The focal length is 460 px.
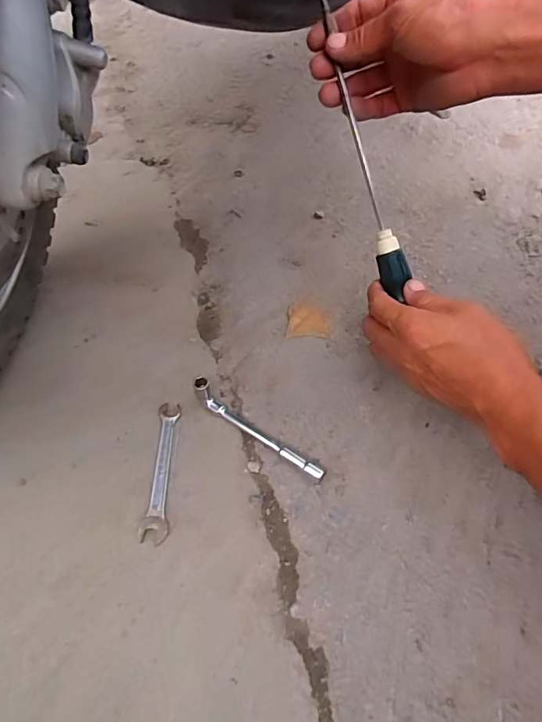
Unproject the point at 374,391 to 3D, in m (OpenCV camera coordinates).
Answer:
(0.099, 0.028, 0.442)

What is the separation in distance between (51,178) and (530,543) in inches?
17.54

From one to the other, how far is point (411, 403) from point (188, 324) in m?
0.237

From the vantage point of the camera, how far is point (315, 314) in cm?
49.1

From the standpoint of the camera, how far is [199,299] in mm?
500

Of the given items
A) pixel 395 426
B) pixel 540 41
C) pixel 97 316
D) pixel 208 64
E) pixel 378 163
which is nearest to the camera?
pixel 540 41

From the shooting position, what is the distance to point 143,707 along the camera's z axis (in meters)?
0.299

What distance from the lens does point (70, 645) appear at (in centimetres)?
31.4

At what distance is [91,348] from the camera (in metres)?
0.453

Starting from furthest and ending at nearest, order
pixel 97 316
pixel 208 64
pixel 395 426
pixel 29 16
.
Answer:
pixel 208 64 > pixel 97 316 > pixel 395 426 > pixel 29 16

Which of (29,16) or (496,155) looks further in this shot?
(496,155)

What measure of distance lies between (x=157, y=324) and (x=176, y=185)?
0.805 feet

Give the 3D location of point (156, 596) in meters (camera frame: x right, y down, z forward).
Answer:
(-0.082, 0.167, 0.334)

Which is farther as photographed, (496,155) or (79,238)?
(496,155)

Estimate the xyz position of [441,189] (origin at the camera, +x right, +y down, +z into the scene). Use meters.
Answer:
(0.238, -0.241, 0.638)

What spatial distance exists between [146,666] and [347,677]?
13.3 cm

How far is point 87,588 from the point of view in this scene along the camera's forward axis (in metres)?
0.334

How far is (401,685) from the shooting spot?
30.8 centimetres

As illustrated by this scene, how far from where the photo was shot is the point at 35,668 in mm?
306

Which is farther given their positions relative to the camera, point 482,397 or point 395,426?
point 395,426

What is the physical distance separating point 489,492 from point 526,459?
101 millimetres

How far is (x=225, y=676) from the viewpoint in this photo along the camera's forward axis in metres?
0.311
